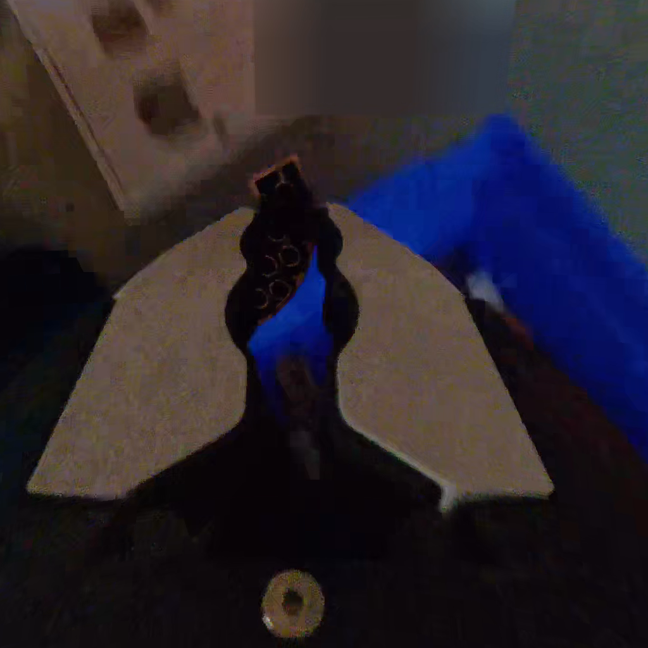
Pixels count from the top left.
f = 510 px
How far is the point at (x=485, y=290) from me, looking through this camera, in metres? 0.259 m
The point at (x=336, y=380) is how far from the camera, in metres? 0.080 m
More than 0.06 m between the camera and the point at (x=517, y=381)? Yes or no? yes
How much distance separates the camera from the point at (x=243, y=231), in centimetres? 11.0 cm
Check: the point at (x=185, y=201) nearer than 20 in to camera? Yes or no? yes
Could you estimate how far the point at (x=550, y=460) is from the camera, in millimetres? 72 mm
